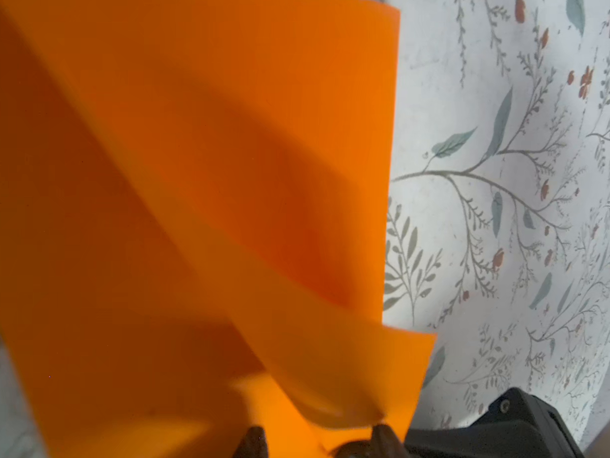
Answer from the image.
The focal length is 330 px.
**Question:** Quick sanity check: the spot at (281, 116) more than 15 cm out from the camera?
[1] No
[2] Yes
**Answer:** [1]

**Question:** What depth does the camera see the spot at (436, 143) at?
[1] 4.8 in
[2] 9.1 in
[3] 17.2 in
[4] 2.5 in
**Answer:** [1]

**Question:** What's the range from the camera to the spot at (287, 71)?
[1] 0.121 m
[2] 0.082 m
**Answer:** [2]

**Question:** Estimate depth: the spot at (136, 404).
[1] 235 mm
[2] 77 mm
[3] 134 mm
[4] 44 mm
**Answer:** [2]

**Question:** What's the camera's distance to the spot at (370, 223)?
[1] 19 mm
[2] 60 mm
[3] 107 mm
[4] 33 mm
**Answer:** [3]

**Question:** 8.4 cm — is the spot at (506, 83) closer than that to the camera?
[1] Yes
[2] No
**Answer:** [2]

